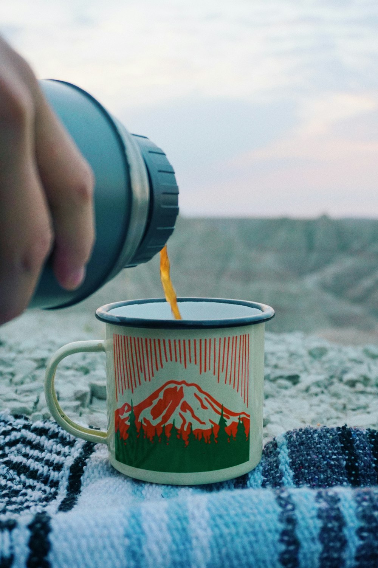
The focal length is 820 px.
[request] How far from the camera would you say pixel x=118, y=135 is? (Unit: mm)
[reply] Around 369 mm
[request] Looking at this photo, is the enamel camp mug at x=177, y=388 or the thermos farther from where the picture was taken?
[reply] The enamel camp mug
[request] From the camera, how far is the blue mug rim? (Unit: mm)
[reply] Around 428 mm
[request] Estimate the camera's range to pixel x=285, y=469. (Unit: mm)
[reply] Around 472 mm
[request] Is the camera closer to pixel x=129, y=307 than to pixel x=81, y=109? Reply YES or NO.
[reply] NO
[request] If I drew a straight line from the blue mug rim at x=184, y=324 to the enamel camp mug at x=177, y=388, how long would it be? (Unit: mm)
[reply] Around 35 mm
